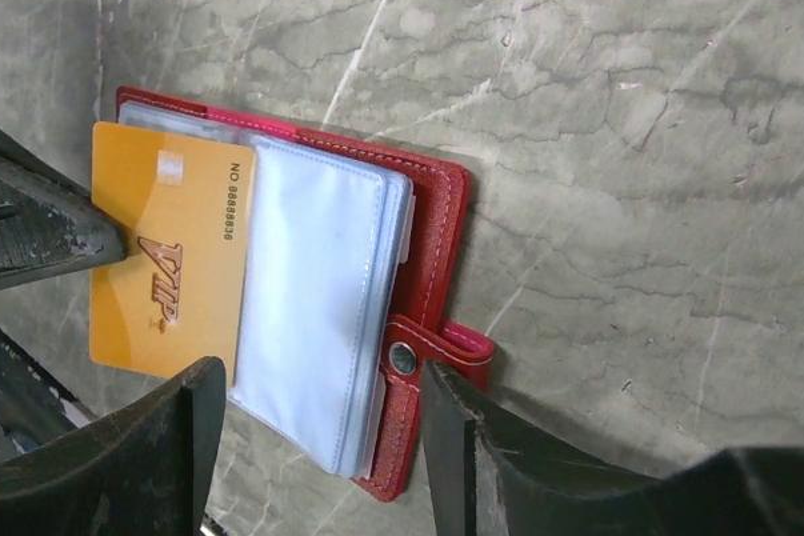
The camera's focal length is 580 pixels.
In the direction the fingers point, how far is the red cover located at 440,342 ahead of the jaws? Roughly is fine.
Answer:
8 mm.
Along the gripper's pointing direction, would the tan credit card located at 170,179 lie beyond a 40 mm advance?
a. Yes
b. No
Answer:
a.
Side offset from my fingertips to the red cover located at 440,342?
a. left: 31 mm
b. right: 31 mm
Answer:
b.
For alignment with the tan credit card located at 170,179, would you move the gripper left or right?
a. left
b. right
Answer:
a.
